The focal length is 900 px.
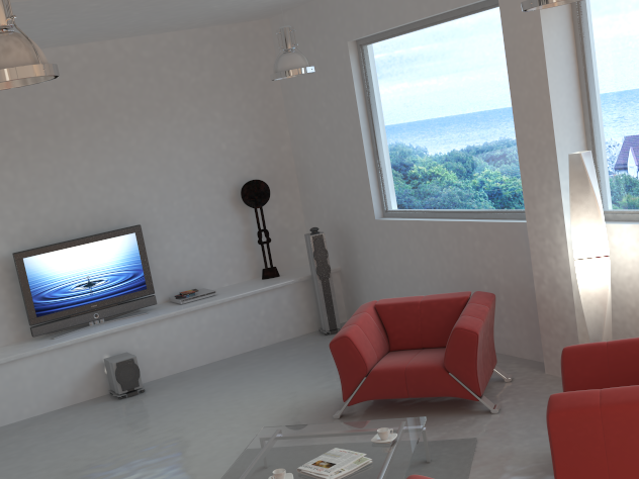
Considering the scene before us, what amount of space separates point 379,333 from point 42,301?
11.9 ft

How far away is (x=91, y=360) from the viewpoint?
346 inches

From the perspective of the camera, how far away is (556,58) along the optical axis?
22.1ft

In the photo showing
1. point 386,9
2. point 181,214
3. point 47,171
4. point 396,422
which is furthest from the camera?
point 181,214

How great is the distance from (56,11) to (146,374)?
3.80 meters

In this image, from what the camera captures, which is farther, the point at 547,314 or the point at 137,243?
the point at 137,243

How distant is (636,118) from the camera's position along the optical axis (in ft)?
21.4

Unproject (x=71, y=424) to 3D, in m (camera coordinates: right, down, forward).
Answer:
(-2.28, 1.70, 8.03)

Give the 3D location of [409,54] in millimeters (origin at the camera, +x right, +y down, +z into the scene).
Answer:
(827, -1708, 8518)

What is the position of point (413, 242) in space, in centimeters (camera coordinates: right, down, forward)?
(91, 3, 888)

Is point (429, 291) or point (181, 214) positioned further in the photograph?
point (181, 214)

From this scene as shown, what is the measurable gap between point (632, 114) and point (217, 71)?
4914 mm

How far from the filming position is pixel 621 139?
6.67m

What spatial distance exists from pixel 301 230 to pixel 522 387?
4161mm

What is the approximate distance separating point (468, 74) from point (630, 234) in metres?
2.11

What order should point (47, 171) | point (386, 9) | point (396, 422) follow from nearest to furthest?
point (396, 422), point (386, 9), point (47, 171)

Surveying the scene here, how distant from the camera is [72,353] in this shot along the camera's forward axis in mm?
8670

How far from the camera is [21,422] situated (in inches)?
329

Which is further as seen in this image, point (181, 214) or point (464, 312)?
point (181, 214)

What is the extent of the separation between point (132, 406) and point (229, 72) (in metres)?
3.96

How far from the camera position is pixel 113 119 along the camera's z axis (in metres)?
9.44

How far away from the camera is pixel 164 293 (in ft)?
32.1

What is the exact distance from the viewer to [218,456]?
6635 mm
